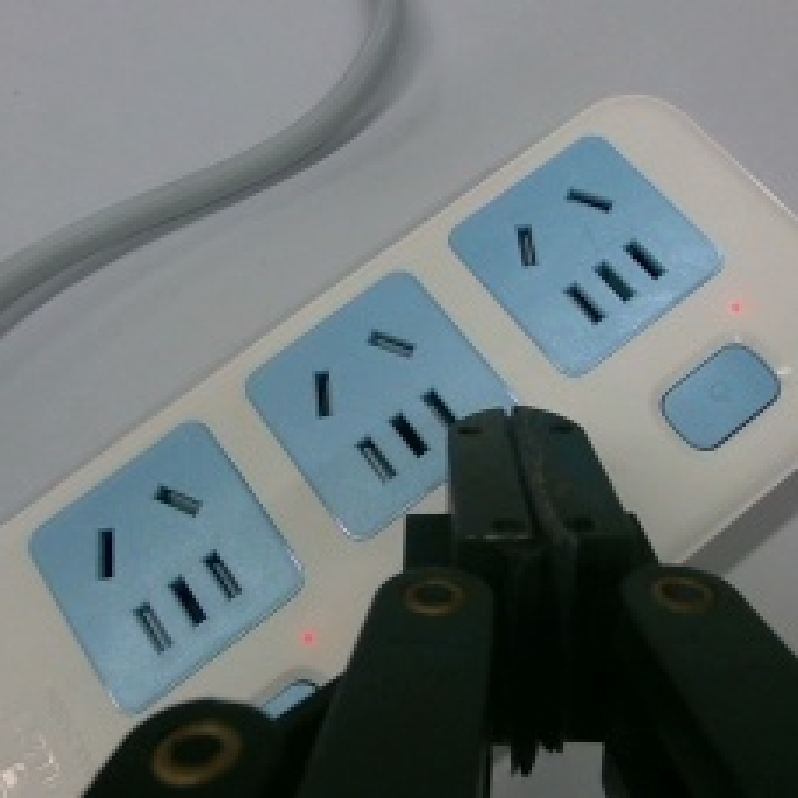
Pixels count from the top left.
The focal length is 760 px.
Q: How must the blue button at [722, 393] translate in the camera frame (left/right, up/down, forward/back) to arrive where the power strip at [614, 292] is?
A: left 0.015m, up 0.017m and forward 0.007m
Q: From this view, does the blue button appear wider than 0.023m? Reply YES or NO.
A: NO
